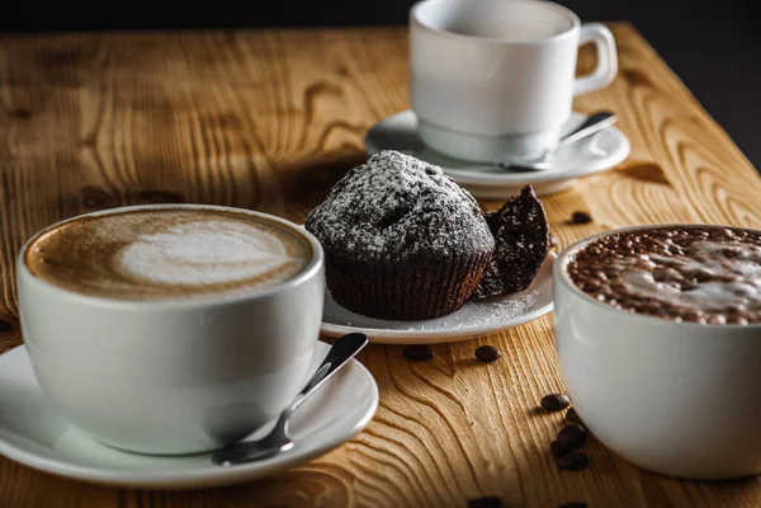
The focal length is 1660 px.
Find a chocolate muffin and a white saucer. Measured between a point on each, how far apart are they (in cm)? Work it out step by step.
Chocolate muffin: at (401, 239), depth ≈ 71.7 cm
White saucer: at (497, 177), depth ≈ 87.5 cm
Gap in the image plane ≈ 6.3 cm
Depth gap = 87.5 - 71.7 = 15.8 cm
Straight-line distance = √(gap in the image plane² + depth gap²) = √(6.3² + 15.8²) = 17.0 cm
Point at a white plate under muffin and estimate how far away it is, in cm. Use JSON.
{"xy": [450, 323], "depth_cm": 72.2}
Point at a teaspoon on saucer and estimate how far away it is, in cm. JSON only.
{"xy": [282, 423], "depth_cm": 60.5}
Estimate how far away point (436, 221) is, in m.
0.72
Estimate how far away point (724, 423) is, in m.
0.58
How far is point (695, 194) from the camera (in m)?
0.90
